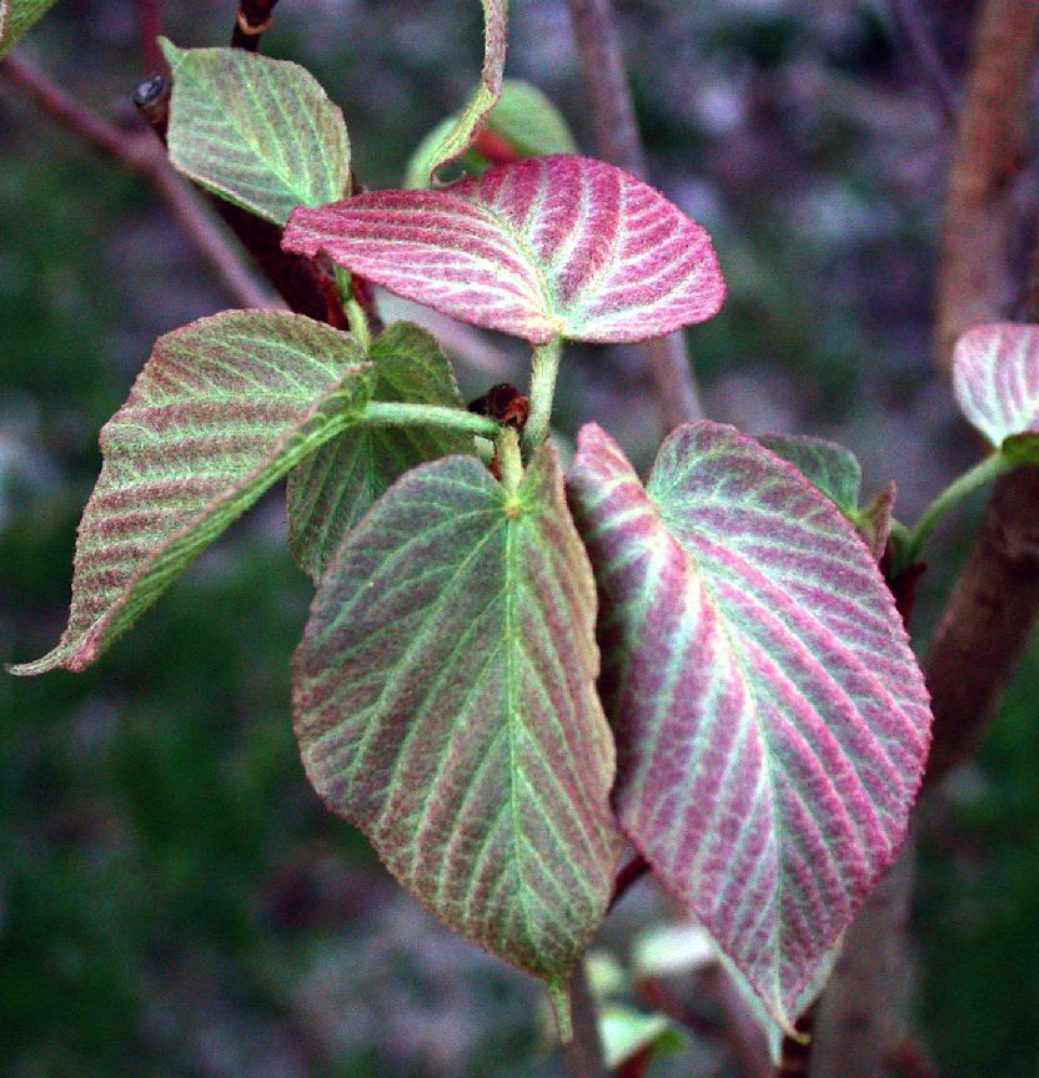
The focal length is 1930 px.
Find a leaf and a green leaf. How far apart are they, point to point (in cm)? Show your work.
Leaf: at (748, 693), depth ~ 15.7 cm
Green leaf: at (470, 709), depth ~ 16.1 cm
Difference in the image plane ~ 2.3 cm
Depth difference = 16.1 - 15.7 = 0.4 cm
Total distance = sqrt(difference in the image plane**2 + depth difference**2) = sqrt(2.3**2 + 0.4**2) = 2.3 cm
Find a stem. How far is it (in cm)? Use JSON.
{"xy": [428, 418], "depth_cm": 16.8}
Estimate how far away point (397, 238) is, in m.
0.17
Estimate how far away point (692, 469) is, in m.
0.17
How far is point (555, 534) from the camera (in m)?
0.16
